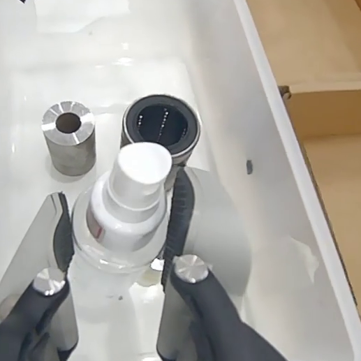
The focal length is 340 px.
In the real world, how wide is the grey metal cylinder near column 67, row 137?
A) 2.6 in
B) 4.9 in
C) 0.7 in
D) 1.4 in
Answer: D) 1.4 in
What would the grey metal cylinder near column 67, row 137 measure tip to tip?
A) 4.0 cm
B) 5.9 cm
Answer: B) 5.9 cm
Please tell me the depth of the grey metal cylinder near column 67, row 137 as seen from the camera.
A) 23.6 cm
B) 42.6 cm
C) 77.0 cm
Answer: A) 23.6 cm
